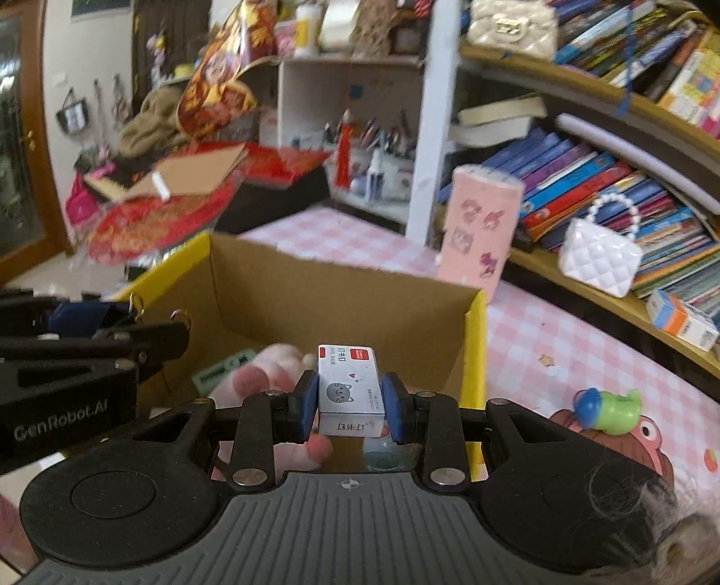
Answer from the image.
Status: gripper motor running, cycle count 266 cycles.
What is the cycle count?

The cycle count is 266 cycles.

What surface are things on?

A pink and white checkered tabletop

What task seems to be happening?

The gripper seems to be moving a small white box into or out of an open cardboard box.

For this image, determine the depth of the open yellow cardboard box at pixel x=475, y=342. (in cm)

19.0 cm

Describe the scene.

A black gripper with blue fingertips holds a small white box in front of an open cardboard box with yellow edges, which has a pink plush toy inside. Around it are a pink checkered tabletop, shelves packed with books, and white quilted handbags. More household clutter and a door are visible in the background on the left.

